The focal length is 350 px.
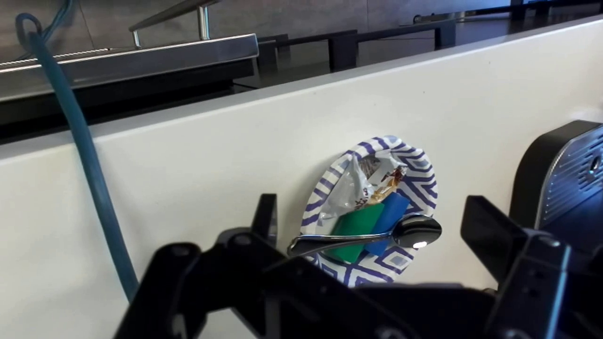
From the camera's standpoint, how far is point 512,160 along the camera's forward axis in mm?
461

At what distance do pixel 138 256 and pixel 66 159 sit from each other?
79 millimetres

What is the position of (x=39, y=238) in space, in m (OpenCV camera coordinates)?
(-0.153, 0.039, 0.201)

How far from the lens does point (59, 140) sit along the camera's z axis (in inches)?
7.83

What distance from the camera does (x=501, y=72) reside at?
1.278ft

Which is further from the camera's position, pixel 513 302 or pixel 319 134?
pixel 319 134

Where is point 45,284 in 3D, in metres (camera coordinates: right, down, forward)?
(-0.156, 0.069, 0.210)

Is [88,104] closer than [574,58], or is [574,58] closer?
[88,104]

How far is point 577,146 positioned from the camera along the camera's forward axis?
0.464m

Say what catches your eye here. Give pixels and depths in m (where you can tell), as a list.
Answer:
- metal spoon (414,229): 0.318 m
- blue-and-white patterned paper bowl (427,175): 0.318 m
- cable (90,159)

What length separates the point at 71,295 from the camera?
0.722 ft

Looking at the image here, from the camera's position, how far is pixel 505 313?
0.075 meters

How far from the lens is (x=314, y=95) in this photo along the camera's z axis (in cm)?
27.1

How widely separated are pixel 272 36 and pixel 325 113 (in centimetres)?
85.7

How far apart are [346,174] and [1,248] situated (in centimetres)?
21.7

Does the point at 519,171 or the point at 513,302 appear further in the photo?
the point at 519,171

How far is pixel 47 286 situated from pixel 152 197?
0.079 meters

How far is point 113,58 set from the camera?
0.240 meters
